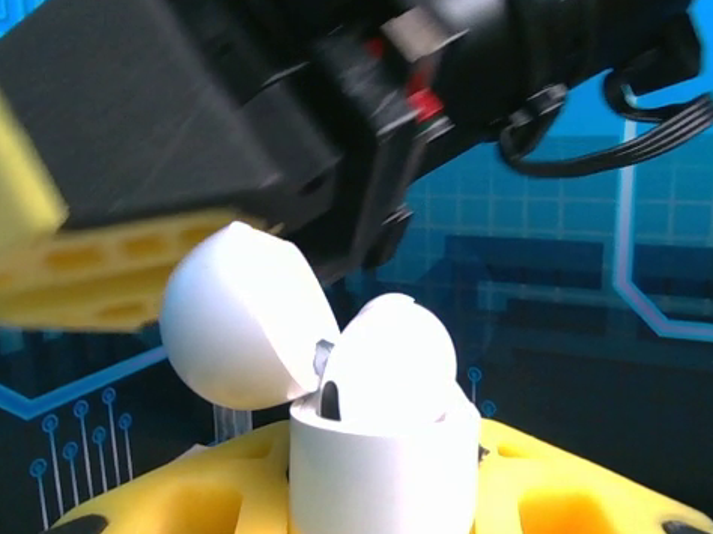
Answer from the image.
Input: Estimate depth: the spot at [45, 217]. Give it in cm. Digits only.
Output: 9.0
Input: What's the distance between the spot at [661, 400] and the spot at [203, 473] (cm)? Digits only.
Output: 64.1
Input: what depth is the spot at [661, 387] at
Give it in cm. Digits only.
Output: 60.2
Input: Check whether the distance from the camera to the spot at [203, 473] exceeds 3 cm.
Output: Yep
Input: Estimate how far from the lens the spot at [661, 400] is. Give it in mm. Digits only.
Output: 605
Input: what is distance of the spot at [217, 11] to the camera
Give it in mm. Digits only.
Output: 119
